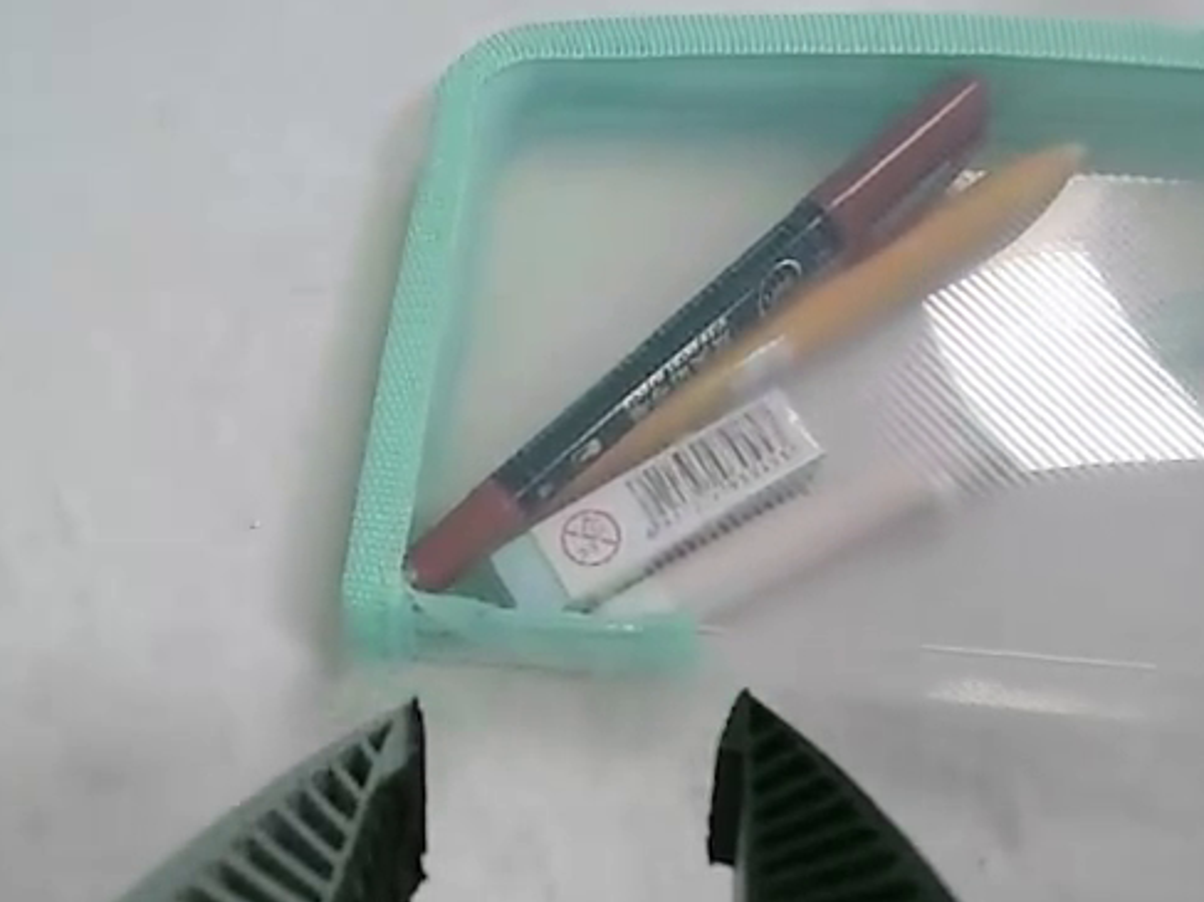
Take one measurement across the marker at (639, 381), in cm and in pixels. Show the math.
True span ≈ 14.3 cm
Endpoints: (408, 571), (986, 99)
Span in pixels = √((986 − 408)² + (571 − 99)²) = 746 px
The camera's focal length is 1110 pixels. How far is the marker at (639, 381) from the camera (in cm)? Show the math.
Depth = focal length × true span ÷ span in pixels = 1110 × 14.3 ÷ 746 = 21.3 cm
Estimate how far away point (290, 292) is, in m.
0.228
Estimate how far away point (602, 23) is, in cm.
23.2
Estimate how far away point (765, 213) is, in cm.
22.4
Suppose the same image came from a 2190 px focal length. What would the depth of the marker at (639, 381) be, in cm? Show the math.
Depth = focal length × true span ÷ span in pixels = 2190 × 14.3 ÷ 746 = 42.0 cm
